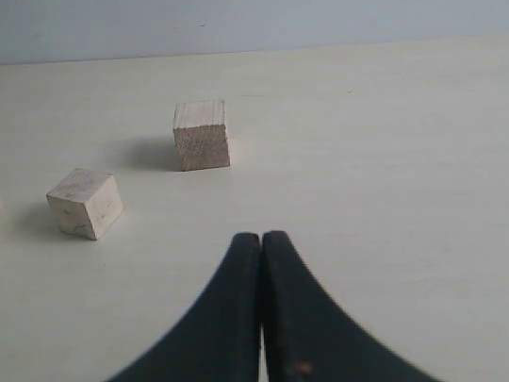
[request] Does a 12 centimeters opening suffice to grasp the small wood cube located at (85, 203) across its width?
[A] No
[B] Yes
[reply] B
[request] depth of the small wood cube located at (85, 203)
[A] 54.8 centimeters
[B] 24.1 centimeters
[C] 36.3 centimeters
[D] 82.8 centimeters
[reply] C
